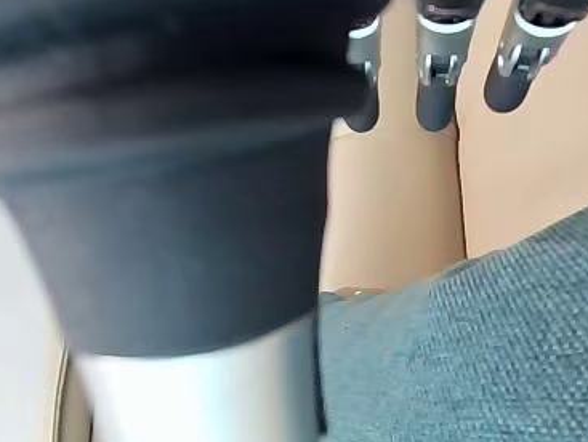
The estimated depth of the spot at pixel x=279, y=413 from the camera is 0.067 meters.
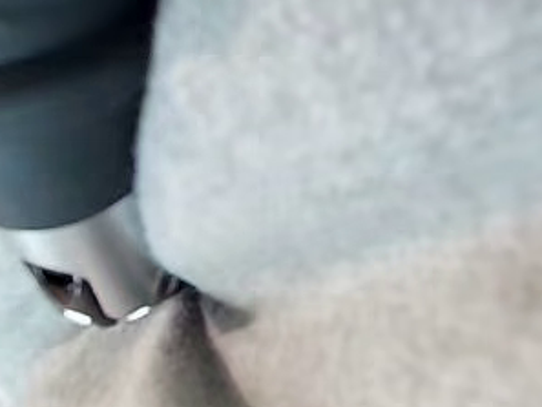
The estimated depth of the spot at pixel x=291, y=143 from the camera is 0.067 meters.
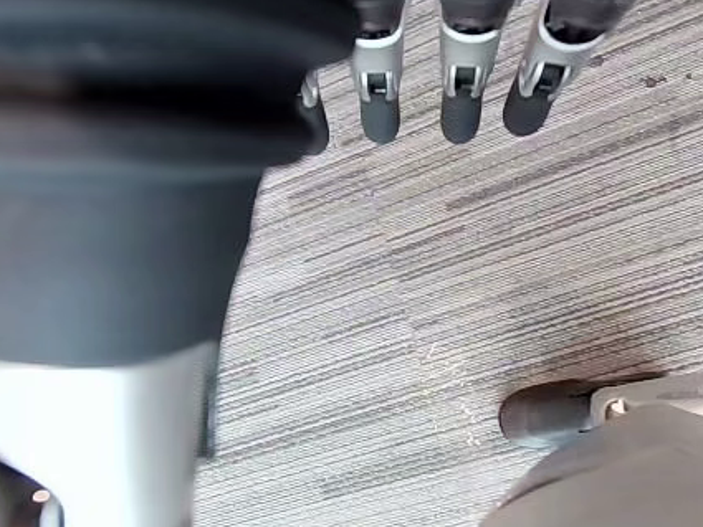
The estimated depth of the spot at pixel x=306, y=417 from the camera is 0.643 meters.
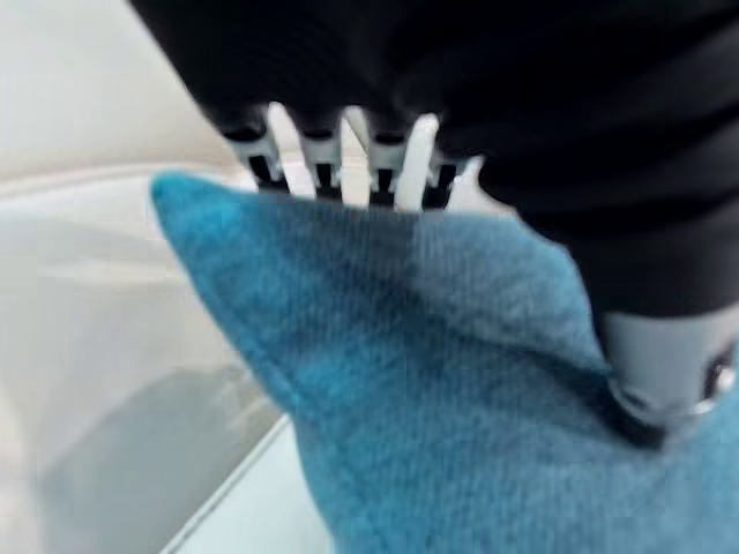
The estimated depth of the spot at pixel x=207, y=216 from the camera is 0.104 meters.
